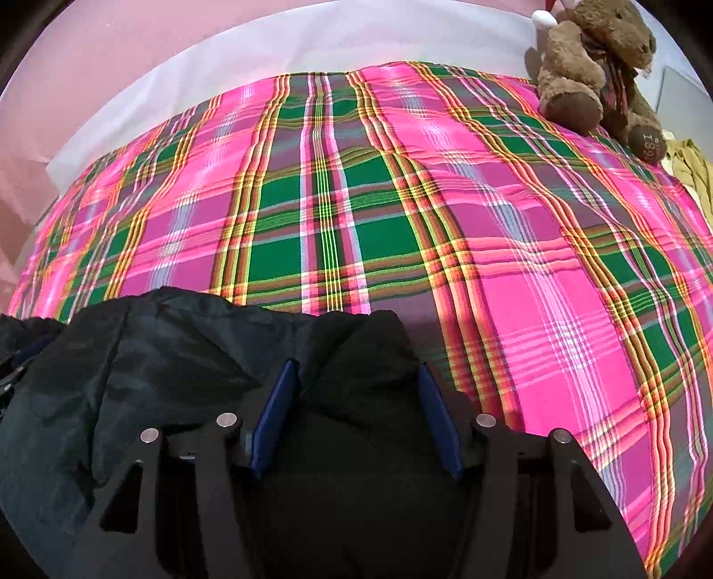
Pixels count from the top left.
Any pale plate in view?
nope
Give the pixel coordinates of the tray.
This photo doesn't show any tray.
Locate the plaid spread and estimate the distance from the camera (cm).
column 535, row 290, 13.9cm
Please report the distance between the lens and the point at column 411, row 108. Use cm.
Looks like 29.4cm.
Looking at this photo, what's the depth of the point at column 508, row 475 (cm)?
Its depth is about 5.1cm.
